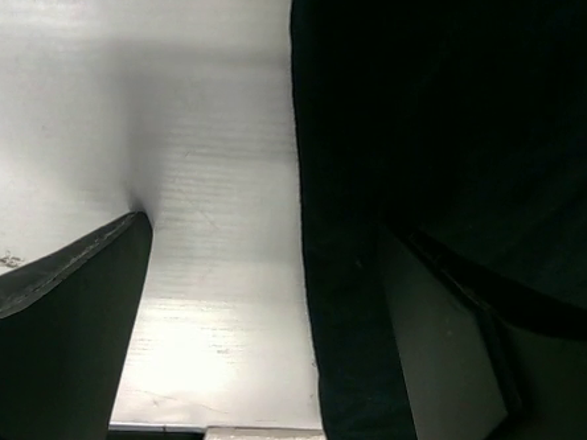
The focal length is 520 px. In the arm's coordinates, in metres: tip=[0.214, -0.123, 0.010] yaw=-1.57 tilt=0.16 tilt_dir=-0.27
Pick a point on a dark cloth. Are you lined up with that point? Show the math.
Dark cloth: pixel (504, 8)
Spot straight below the gripper: (266, 224)
Error right in the picture ≈ 0.048 m
Error up in the picture ≈ 0.068 m
Picture right, in the arm's axes = (cos(yaw), sin(yaw)) = (cos(-1.57), sin(-1.57)) = (0.001, -1.000)
Picture up, in the arm's axes = (-sin(yaw), cos(yaw)) = (1.000, 0.001)
Move = error right × picture right + error up × picture up = 0.048 × (0.001, -1.000) + 0.068 × (1.000, 0.001) = (0.068, -0.048) m
New position = tip + move = (0.214, -0.123) + (0.068, -0.048) = (0.282, -0.171) m
Distance to move = √(0.068² + (-0.048)²) = 0.083 m
Lined up (within 0.02 m)? 0.083 ≥ 0.02, so no
